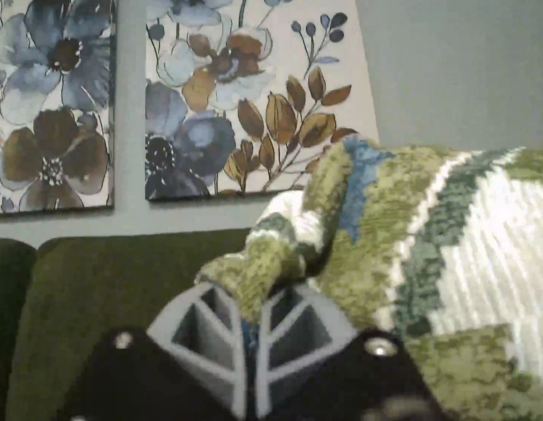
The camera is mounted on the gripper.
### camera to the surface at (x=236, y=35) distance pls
roughly 954 mm

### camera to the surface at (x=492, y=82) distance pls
roughly 1008 mm

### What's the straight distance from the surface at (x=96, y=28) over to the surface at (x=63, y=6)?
roughly 147 mm

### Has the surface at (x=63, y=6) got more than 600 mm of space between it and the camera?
yes

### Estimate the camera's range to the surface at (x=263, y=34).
roughly 957 mm

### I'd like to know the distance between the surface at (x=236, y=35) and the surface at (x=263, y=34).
roughly 74 mm

